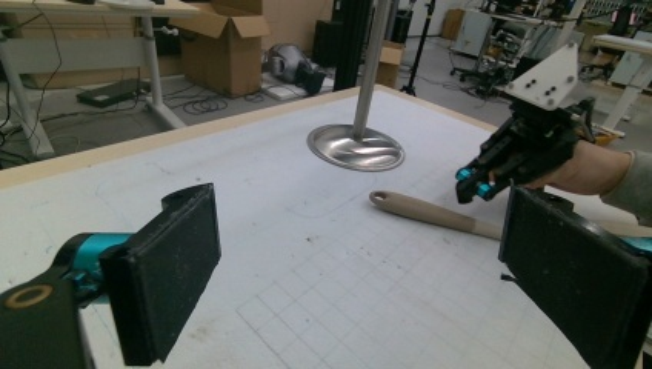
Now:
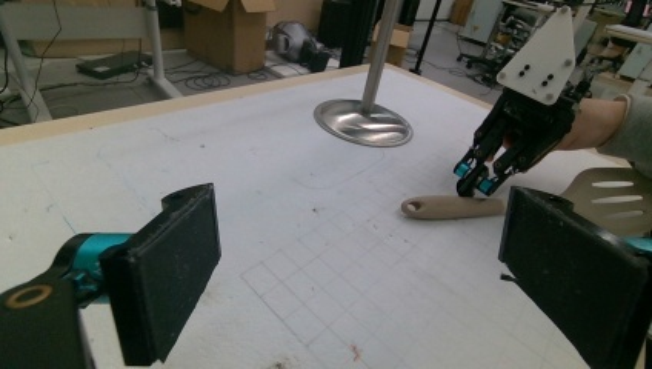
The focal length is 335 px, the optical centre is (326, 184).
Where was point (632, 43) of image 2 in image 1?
[621, 52]
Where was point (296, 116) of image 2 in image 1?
[289, 143]
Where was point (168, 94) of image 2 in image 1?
[167, 120]
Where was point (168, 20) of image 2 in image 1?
[166, 48]
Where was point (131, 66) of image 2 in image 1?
[130, 94]
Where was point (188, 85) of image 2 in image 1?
[186, 110]
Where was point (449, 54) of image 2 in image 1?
[442, 69]
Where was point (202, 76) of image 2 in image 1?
[199, 100]
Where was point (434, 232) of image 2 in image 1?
[427, 257]
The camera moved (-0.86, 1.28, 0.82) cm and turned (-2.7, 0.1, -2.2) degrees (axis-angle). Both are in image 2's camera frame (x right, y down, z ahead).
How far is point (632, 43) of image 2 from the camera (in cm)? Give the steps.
Same point in image 1: (621, 52)
Lens distortion: small
Corrected for the turn = (621, 52) rotated by (2.7, -0.1, 2.2) degrees = (631, 45)
Parallax in y = 45 − 43 = 2 px, too small to triangulate
Depth ≈ 333.9 cm
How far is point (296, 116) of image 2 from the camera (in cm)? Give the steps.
Same point in image 1: (289, 143)
Lens distortion: small
Corrected for the turn = (289, 143) rotated by (2.7, -0.1, 2.2) degrees = (290, 125)
Parallax in y = 125 − 116 = 9 px, too small to triangulate
Depth ≈ 48.2 cm
